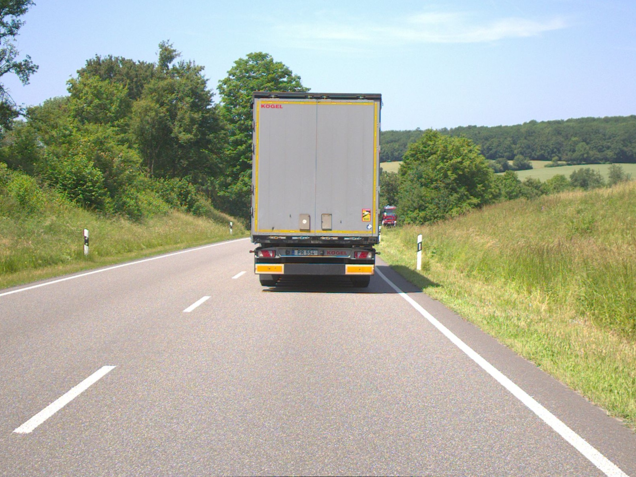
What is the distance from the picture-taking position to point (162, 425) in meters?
9.85

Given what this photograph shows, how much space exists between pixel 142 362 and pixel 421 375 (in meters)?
2.94

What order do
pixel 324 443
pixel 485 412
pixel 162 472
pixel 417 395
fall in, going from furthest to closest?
pixel 417 395 → pixel 485 412 → pixel 324 443 → pixel 162 472

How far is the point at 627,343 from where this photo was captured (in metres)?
16.9

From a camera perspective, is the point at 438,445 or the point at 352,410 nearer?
the point at 438,445

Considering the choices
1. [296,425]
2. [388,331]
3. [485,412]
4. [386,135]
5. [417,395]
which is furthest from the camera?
[386,135]

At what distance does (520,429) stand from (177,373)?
431cm

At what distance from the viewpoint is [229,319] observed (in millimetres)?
19750

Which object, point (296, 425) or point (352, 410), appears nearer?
point (296, 425)

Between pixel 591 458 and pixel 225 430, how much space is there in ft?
8.50

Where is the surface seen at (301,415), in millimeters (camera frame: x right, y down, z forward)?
(-125, 1358, 10505)

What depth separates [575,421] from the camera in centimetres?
1031

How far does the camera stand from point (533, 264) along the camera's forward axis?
91.5 feet

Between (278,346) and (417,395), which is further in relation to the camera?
(278,346)

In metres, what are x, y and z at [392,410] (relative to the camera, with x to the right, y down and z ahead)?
(0.59, 1.36, 10.79)

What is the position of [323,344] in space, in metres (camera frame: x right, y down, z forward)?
(0.06, 1.26, 16.35)

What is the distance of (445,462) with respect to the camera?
27.8ft

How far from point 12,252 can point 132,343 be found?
2013cm

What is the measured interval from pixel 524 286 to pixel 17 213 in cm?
2693

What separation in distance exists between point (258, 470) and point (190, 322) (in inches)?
429

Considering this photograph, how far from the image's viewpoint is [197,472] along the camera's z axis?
815 centimetres

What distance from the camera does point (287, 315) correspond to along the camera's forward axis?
821 inches

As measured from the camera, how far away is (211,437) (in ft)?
30.5
